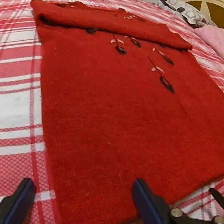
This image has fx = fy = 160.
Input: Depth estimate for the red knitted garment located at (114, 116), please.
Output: 5.9 in.
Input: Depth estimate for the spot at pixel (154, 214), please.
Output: 2.9 in.
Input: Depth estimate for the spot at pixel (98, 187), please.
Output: 4.1 in.
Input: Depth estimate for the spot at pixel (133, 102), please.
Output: 6.7 in.
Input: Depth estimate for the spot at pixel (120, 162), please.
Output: 4.8 in.
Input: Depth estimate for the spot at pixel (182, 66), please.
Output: 11.6 in.
